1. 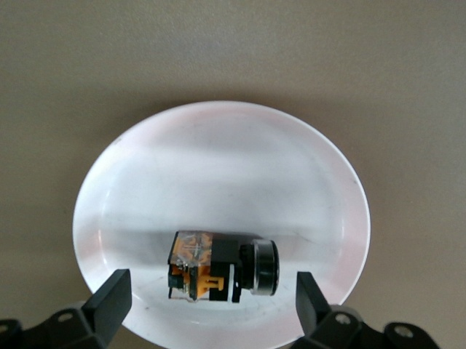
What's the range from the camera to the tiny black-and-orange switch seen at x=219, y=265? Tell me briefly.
Around 16.4 cm.

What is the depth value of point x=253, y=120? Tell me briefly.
16.2 cm, roughly.

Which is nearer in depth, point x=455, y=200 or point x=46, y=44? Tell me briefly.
Point x=46, y=44 is closest.

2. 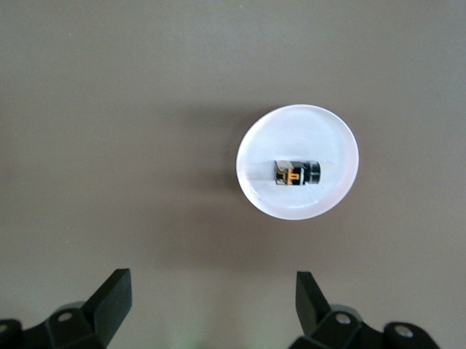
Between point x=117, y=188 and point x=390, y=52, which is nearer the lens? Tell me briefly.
It's point x=390, y=52.

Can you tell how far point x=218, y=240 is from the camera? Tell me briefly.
I'd say 50.2 cm.

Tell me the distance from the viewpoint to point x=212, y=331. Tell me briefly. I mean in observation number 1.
The camera is 21.5 cm from point x=212, y=331.

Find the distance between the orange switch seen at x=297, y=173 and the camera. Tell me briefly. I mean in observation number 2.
It's about 41.7 cm away.

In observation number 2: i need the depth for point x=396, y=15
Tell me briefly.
I'd say 37.6 cm.

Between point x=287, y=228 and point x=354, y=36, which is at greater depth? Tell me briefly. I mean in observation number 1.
Looks like point x=287, y=228.

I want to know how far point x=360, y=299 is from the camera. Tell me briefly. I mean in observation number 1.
Approximately 22.0 cm.

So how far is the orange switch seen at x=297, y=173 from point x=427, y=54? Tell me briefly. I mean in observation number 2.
Approximately 24.5 cm.

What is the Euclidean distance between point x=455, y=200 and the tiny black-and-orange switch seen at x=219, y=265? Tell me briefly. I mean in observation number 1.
It's about 16.9 cm.

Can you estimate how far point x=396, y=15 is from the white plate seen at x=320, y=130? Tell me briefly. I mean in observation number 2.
I'd say 17.9 cm.

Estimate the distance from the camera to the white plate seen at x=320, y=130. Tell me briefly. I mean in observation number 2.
Maybe 42.6 cm.

